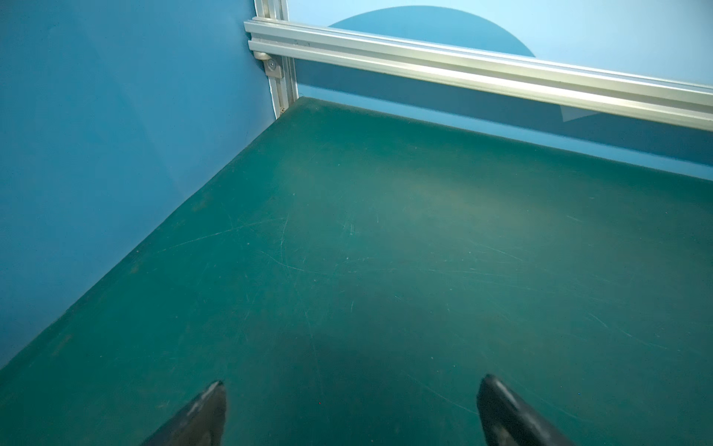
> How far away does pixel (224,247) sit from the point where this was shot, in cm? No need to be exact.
22 cm
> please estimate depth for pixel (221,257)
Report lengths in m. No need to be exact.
0.21 m
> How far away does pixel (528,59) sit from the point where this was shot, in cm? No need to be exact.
27 cm
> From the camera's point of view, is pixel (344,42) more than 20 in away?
No
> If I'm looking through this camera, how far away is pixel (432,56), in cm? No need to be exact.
27 cm
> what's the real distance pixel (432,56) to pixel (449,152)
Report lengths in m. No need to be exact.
0.10 m
